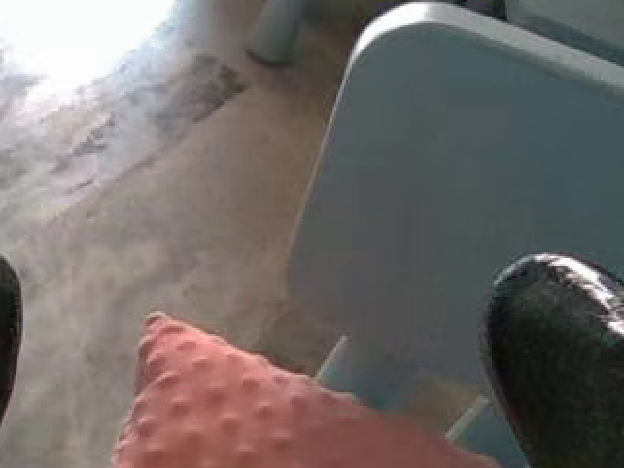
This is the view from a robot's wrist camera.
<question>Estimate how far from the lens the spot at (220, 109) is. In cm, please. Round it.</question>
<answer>About 132 centimeters.</answer>
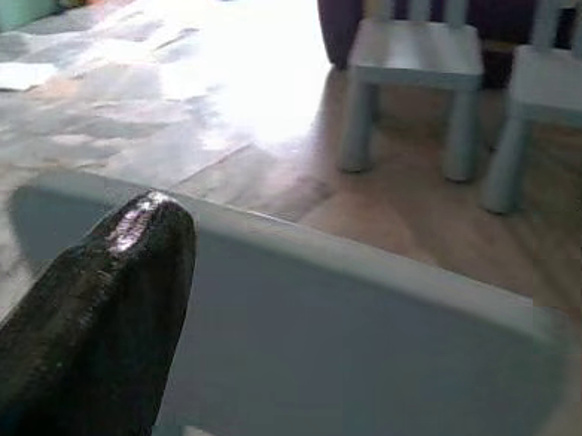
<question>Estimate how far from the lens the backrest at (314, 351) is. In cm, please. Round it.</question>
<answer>About 37 centimeters.</answer>
